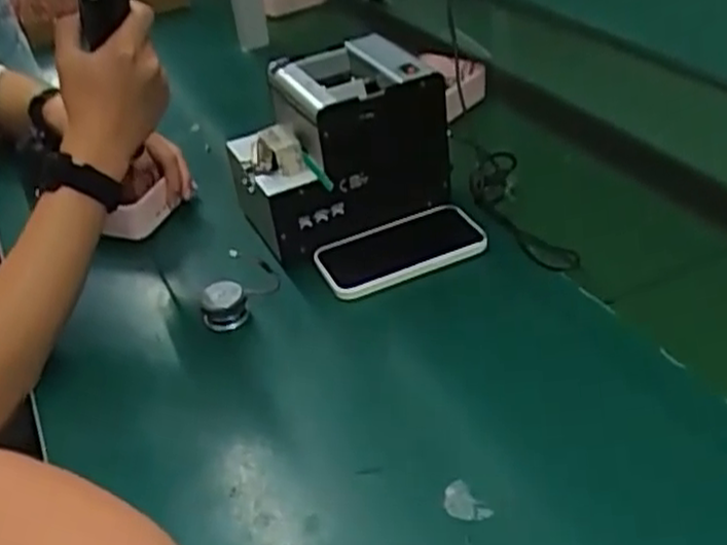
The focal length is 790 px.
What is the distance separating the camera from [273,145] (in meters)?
0.735

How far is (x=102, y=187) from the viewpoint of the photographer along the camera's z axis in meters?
0.657

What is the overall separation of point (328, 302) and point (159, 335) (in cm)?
15.6

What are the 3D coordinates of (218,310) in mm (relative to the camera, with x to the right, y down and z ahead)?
(-123, 32, 668)

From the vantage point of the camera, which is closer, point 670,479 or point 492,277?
point 670,479

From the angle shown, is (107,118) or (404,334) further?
(404,334)

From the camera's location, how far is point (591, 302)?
67.2 centimetres

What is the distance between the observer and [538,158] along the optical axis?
82.6 cm

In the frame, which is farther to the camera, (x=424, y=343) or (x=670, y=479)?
(x=424, y=343)

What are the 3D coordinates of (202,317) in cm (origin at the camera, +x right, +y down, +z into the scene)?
(-14.0, 3.9, 68.1)

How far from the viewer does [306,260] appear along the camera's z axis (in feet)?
2.408

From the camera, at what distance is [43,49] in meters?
1.312

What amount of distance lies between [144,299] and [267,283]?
0.425ft

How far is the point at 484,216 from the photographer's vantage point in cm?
77.8

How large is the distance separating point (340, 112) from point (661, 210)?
1.241 ft

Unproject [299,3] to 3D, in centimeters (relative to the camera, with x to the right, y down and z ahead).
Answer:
(-11.1, -46.7, 137.0)

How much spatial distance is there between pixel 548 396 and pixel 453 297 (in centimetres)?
13.3

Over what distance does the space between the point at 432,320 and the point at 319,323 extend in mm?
108

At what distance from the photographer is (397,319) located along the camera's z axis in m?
0.736

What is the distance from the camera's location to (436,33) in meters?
1.234

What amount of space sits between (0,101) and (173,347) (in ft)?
1.720
